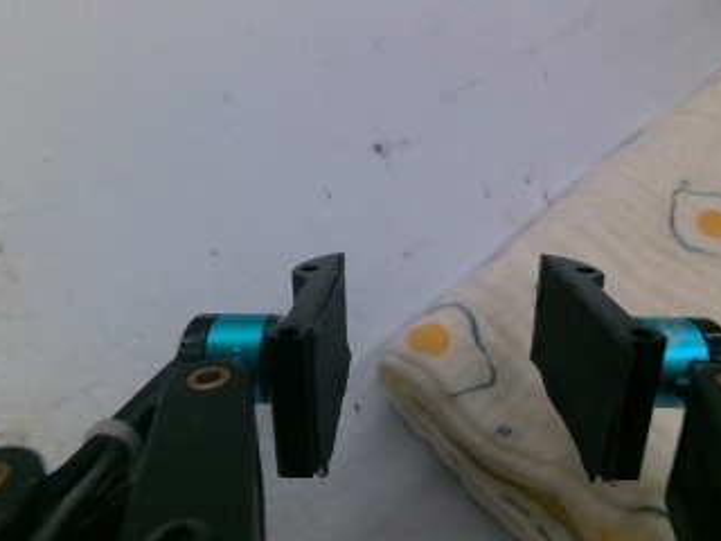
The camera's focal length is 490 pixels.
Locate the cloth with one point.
503,373
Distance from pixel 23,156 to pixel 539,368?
About 16.1 centimeters
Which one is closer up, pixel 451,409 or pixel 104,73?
Pixel 451,409
